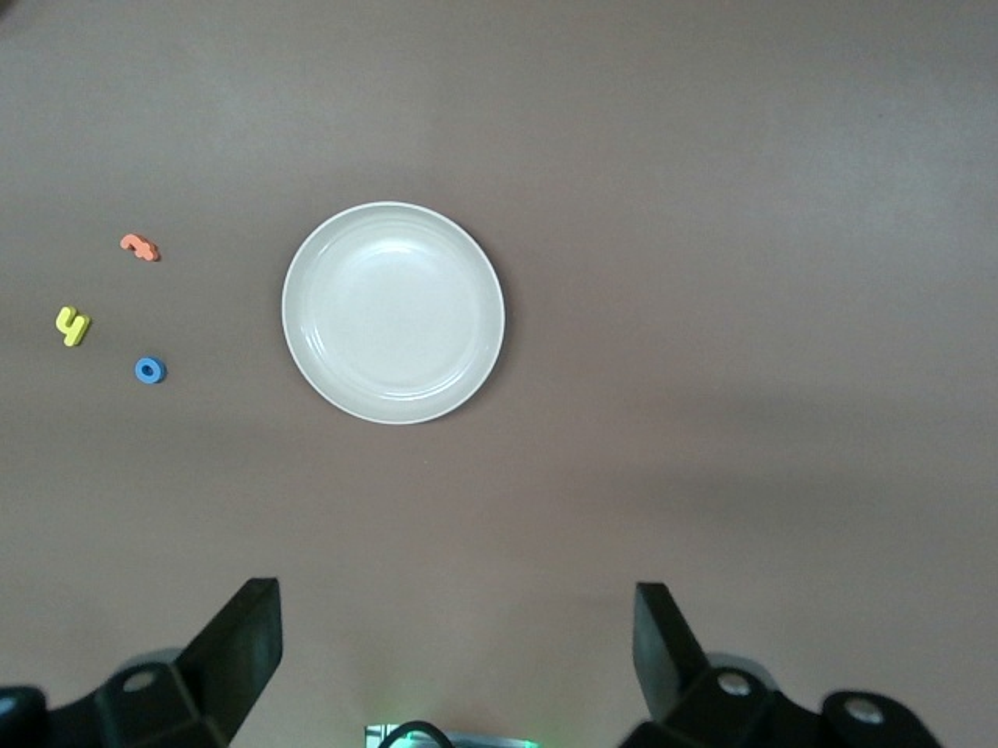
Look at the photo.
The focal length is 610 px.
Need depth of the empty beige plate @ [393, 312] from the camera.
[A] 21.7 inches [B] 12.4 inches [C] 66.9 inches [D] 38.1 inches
[A]
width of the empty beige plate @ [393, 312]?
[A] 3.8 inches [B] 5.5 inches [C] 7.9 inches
[C]
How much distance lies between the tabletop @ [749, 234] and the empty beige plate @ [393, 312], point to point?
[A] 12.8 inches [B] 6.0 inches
[A]
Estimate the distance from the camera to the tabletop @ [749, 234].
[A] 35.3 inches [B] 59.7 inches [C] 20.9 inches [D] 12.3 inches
[C]
